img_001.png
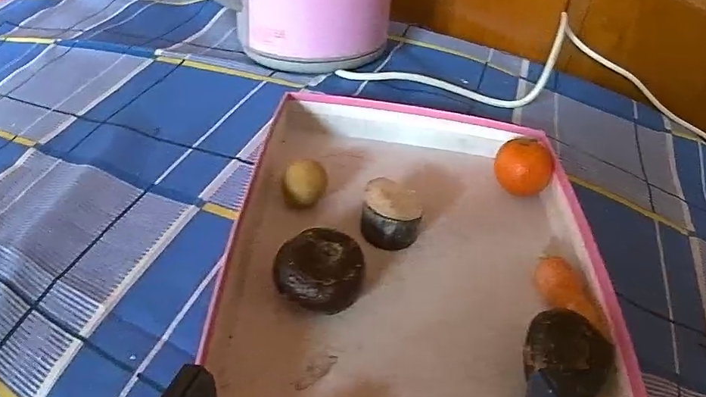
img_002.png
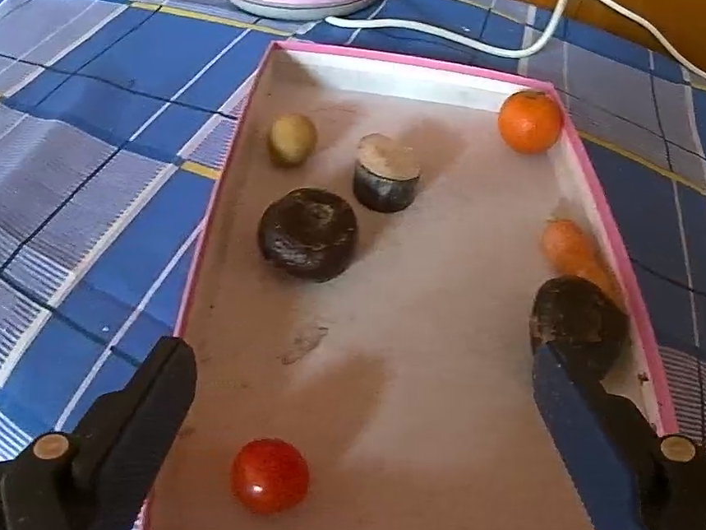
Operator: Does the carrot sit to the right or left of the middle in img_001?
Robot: Right
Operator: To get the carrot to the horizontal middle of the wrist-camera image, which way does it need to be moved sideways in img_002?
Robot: Left
